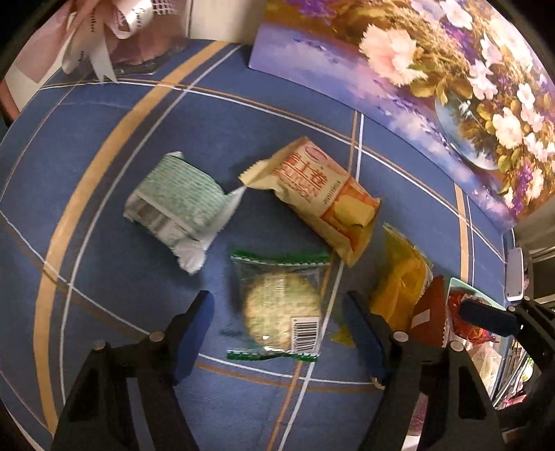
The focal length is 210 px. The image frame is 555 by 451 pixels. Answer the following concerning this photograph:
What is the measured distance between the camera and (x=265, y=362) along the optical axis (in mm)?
131

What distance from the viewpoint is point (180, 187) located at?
0.12 meters

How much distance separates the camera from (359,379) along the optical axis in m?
0.14

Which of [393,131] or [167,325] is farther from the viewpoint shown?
[393,131]

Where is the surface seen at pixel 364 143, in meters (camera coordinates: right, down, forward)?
(0.099, -0.107, 0.208)

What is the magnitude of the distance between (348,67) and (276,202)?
0.623 ft

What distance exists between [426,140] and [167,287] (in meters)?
0.34

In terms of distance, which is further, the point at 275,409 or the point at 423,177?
the point at 423,177

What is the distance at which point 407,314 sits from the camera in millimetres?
121

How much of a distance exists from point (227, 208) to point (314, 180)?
0.06 m

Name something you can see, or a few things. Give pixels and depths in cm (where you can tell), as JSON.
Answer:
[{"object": "beige-orange pack", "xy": [318, 194], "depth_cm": 13.5}, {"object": "yellow pack", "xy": [401, 281], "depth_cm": 13.1}, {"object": "clear green-edged round cracker pack", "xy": [277, 309]}, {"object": "blue checked tablecloth", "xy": [104, 146], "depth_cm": 14.1}, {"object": "green-white pack", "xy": [176, 208], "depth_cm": 11.7}, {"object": "large floral box", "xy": [434, 87]}]

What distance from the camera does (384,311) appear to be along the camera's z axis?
127 millimetres

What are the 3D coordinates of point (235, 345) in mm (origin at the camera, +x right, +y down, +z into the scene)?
(-28, 73, 130)

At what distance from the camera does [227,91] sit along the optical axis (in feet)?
0.61

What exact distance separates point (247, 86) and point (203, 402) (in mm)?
303

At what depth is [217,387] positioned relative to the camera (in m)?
0.12

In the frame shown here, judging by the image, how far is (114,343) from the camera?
10.8 centimetres

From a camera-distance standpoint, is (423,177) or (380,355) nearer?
(380,355)
